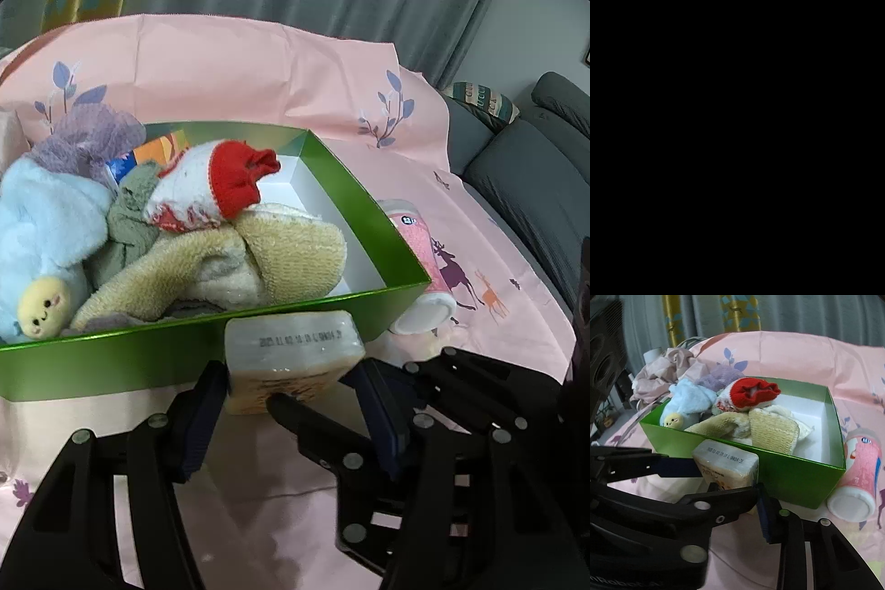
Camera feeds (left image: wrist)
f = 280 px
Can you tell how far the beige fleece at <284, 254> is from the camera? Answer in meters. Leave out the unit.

0.136

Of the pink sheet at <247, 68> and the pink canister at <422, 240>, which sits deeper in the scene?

pink sheet

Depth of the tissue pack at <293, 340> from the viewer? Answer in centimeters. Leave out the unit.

10.1

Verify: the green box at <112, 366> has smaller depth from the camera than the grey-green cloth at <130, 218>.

Yep

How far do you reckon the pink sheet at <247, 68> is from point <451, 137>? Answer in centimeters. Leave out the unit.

63.8

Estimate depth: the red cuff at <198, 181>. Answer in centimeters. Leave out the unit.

10.4

